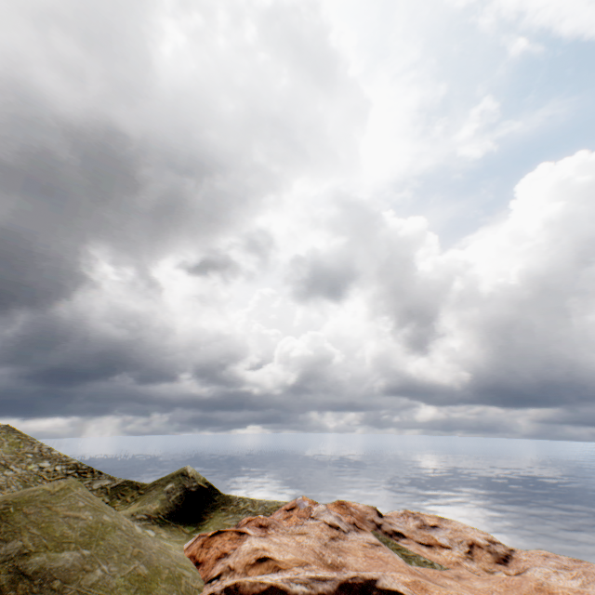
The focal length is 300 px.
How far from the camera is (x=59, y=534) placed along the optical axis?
14.1 metres

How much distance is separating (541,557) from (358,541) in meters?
24.9

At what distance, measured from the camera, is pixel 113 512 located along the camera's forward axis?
1753 centimetres

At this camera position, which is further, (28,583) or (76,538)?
(76,538)

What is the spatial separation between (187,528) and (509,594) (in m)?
28.0

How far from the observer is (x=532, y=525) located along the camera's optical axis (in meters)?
71.6

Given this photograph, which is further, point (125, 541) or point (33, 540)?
point (125, 541)

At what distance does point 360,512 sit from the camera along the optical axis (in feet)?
103

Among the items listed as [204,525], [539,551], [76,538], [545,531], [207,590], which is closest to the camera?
[76,538]

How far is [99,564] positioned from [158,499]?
67.3 feet

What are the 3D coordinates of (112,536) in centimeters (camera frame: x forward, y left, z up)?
(1538, 954, -1237)

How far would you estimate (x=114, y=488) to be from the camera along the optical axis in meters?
35.5

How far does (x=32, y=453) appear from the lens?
3869 cm

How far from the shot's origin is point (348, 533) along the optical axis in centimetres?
2589

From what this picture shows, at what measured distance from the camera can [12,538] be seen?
506 inches

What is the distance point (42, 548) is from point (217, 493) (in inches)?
940

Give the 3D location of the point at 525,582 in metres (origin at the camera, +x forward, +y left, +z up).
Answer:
(24.55, -18.83, -23.51)

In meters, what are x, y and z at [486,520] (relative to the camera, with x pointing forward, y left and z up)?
(74.75, -47.54, -55.95)

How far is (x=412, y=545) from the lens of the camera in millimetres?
29844

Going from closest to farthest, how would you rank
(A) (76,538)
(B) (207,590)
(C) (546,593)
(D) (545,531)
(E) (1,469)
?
1. (A) (76,538)
2. (B) (207,590)
3. (C) (546,593)
4. (E) (1,469)
5. (D) (545,531)

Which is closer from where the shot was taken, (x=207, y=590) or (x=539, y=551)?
(x=207, y=590)

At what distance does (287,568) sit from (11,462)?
3839cm

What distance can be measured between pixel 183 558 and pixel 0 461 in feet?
104
